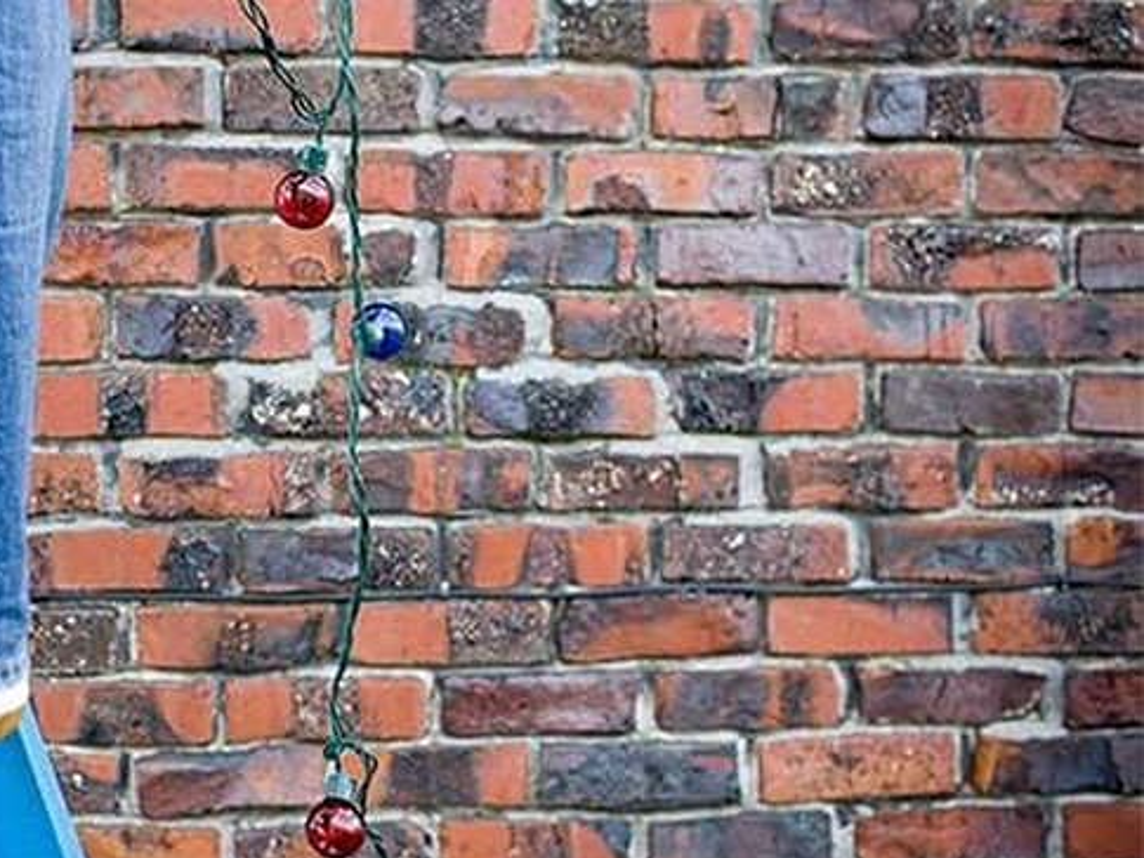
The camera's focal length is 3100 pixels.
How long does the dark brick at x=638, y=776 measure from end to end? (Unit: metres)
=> 0.23 meters
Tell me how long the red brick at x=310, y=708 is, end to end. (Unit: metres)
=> 0.23 meters
